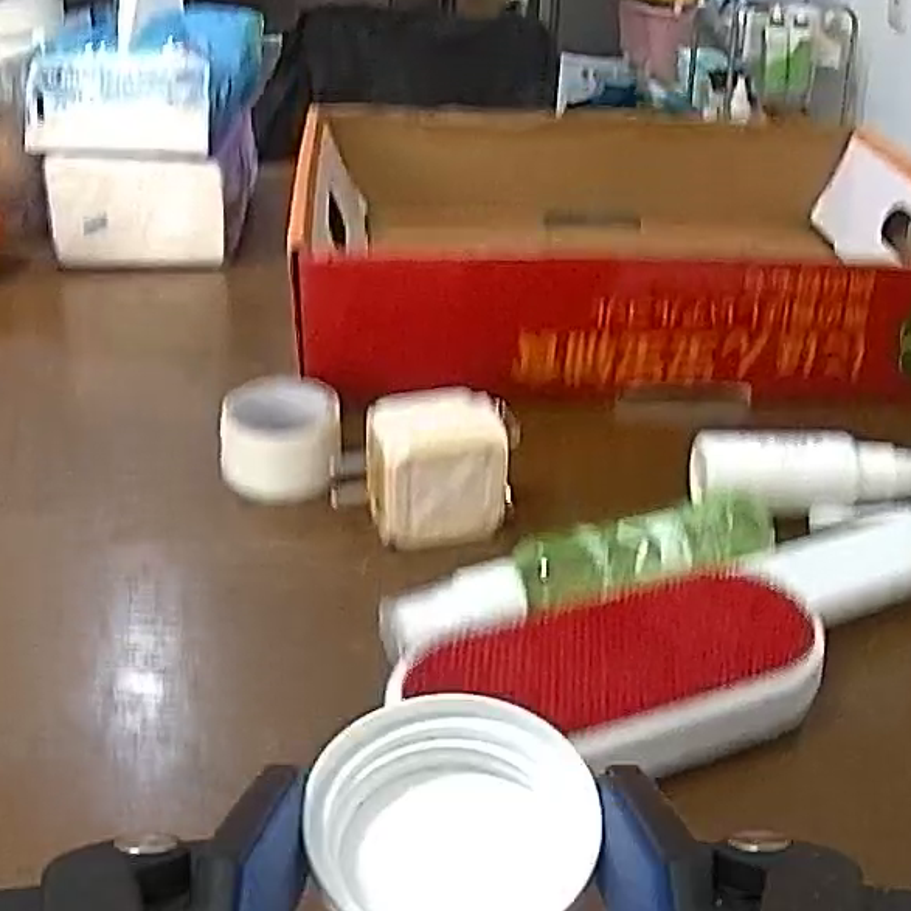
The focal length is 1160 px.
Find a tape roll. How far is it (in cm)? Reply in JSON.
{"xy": [278, 438], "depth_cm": 41.4}
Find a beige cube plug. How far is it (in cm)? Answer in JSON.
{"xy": [441, 469], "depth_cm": 38.6}
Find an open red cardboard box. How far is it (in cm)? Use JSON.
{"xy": [666, 283], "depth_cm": 45.4}
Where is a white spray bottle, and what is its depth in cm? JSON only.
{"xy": [806, 461], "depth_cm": 40.6}
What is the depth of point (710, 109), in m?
2.249
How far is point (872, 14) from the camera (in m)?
1.940
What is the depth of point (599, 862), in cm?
14.1
